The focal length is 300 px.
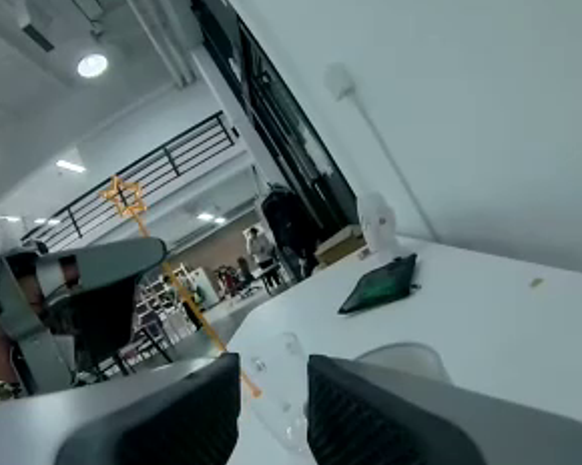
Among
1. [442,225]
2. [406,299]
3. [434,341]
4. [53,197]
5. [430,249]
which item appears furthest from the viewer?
[53,197]

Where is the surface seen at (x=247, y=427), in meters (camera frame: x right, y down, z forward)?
(-0.053, 0.254, 0.357)

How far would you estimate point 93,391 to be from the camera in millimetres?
68

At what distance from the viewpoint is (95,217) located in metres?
5.132

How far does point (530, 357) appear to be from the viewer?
223 mm

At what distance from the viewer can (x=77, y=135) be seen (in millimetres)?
4623

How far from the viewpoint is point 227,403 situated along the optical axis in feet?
0.324

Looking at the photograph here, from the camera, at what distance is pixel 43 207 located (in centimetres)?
497.5

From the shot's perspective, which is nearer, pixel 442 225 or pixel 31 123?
pixel 442 225

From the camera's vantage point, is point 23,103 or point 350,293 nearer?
point 350,293

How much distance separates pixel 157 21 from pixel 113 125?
219.9cm

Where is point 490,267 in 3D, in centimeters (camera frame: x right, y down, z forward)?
(29.9, 5.6, 41.4)

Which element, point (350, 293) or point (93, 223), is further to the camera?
point (93, 223)

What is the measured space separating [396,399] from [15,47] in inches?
221.61

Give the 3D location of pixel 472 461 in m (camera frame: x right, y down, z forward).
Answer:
(0.036, 0.046, 0.048)

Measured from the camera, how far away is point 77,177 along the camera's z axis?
5035mm

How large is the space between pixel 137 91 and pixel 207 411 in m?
6.061

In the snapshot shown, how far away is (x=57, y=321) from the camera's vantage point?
19.3 cm

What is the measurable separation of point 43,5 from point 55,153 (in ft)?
8.813

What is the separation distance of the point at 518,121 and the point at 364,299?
39.8 centimetres

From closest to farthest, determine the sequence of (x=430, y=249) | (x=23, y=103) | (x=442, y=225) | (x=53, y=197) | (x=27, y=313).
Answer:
(x=27, y=313)
(x=430, y=249)
(x=442, y=225)
(x=23, y=103)
(x=53, y=197)

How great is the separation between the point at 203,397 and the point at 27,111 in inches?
262.45

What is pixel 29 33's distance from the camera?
2.622 m
